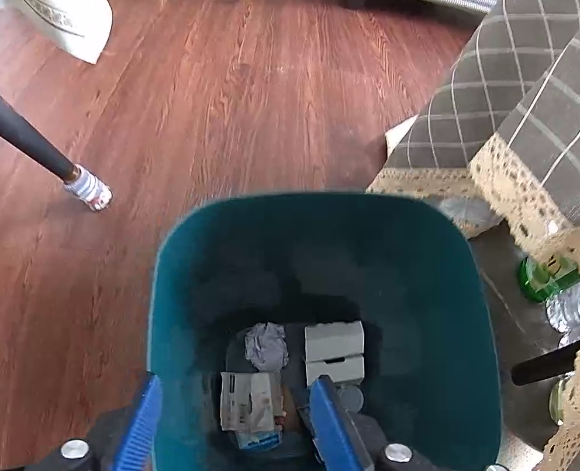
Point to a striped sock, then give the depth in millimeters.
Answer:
(87, 190), 510 millimeters

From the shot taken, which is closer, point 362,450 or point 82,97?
point 362,450

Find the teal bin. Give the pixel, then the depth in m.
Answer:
[317, 198], 0.251 m

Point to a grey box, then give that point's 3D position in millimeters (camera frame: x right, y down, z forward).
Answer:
[333,350], at (56, 138, 421)

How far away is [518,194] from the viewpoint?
19.7 cm

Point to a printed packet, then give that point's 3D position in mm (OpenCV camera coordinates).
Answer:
(248, 399), at (-48, 200, 406)

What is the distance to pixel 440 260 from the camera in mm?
269

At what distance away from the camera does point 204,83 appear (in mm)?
720

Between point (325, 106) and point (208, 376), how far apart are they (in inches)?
22.19

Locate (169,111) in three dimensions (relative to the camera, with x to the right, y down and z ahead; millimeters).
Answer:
(-234, -259, 674)

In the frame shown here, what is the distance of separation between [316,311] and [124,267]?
0.980ft

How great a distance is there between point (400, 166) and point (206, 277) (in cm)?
29.3

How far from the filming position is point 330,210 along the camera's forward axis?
263 millimetres

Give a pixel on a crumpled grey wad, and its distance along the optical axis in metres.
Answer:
(266,343), 0.436 metres

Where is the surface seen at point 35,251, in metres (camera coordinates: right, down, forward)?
(-0.438, 0.014, 0.511)

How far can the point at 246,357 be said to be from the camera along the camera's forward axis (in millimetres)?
431

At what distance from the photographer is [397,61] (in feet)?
2.679

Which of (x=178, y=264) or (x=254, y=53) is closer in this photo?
(x=178, y=264)

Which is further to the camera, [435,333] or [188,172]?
[188,172]

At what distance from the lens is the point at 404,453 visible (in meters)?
0.071

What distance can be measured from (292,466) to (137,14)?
1.212 m

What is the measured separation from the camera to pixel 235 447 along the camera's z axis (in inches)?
15.20
